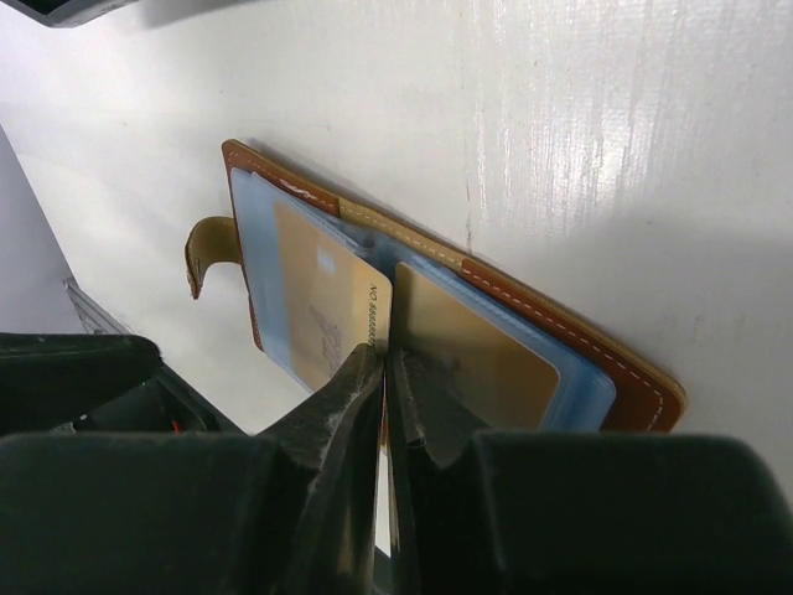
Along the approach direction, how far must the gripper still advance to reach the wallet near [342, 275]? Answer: Around 1.8 cm forward.
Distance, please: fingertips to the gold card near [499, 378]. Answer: Around 3.8 cm to the gold card near [499, 378].
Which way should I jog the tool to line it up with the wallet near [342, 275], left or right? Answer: Easy: left.
